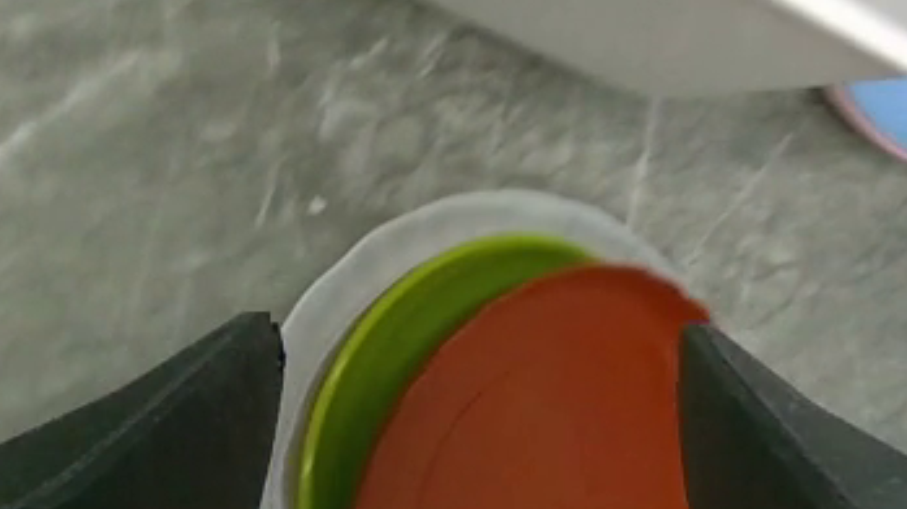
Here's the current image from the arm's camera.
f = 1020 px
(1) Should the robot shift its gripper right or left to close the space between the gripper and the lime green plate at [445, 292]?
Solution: left
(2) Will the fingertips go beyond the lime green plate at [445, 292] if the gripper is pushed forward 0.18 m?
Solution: Yes
